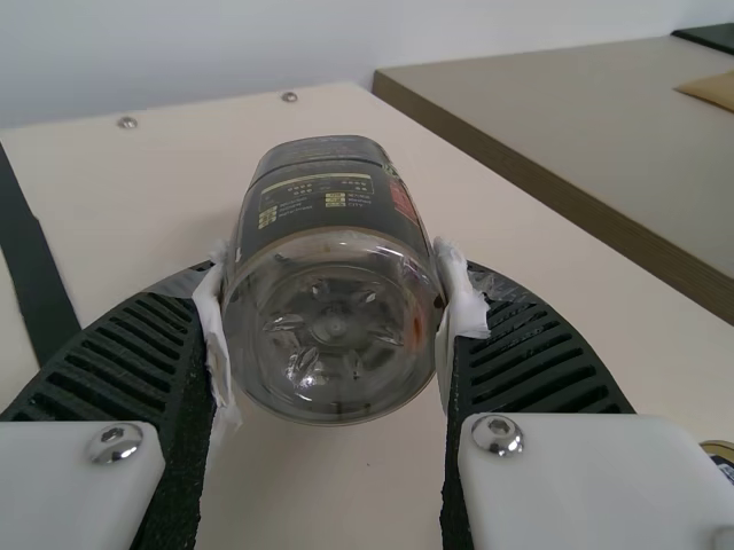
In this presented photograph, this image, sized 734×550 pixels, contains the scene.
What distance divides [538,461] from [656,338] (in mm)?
233

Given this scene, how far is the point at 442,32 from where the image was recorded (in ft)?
1.797

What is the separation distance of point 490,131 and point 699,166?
0.228 m

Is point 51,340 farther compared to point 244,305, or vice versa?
point 51,340

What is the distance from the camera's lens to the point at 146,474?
0.198 feet

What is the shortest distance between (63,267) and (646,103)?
680mm

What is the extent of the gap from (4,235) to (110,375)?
21.2cm

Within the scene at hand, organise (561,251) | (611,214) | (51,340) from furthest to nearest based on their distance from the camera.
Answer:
1. (611,214)
2. (561,251)
3. (51,340)

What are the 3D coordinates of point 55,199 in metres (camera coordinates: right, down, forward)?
(-0.180, -0.043, 0.257)

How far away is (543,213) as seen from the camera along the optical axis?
0.324 m

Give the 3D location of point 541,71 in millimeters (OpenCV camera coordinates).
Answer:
(241, -283, 621)

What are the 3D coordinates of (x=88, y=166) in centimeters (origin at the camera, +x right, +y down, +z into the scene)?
(-17.8, -6.9, 28.5)

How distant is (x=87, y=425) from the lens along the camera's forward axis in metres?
0.065

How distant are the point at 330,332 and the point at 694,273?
35.2cm

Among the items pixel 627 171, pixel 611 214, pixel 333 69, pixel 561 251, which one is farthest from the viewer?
pixel 333 69

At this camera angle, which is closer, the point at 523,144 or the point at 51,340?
the point at 51,340

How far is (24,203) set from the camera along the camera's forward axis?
251mm

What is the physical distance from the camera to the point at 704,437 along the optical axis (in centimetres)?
20.5

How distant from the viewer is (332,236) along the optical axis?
0.101 m

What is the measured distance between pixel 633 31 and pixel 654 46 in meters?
0.054

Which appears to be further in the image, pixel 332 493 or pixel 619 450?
pixel 332 493

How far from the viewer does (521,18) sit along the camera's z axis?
0.623 m

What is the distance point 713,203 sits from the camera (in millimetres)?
412
